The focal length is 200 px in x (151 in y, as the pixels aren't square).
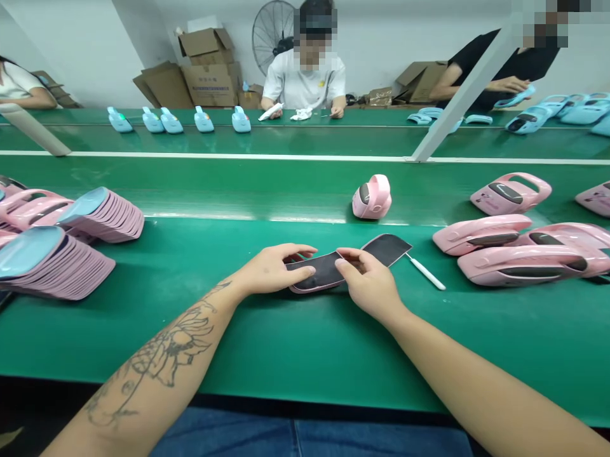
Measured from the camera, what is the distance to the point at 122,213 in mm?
368

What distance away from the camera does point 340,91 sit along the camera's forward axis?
3.768ft

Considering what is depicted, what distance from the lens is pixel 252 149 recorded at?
958mm

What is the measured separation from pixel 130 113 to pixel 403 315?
2074 millimetres

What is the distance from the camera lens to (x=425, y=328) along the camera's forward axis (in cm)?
27.4

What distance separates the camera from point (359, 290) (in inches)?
11.33

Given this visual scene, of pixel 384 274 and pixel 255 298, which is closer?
pixel 384 274

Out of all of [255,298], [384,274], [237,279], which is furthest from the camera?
[255,298]

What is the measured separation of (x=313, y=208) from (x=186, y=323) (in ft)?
1.39

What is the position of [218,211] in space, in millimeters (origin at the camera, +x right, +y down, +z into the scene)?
(-233, -61, 510)

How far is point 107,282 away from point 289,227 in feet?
1.27

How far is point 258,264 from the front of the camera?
0.29 meters

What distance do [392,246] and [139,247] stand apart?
0.54 m

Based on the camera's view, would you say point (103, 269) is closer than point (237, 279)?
No

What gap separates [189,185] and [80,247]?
1.250 feet

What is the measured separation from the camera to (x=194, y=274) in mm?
359

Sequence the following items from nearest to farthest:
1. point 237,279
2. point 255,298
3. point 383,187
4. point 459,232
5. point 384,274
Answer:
point 237,279 < point 384,274 < point 255,298 < point 459,232 < point 383,187

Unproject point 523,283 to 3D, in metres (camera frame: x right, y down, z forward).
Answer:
(0.364, 0.123, 0.389)

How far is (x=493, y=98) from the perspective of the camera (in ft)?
3.86

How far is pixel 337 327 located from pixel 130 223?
0.49 metres

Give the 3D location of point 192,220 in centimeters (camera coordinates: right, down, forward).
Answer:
(-28.2, -2.7, 46.7)

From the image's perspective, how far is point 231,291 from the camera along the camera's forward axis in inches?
10.48
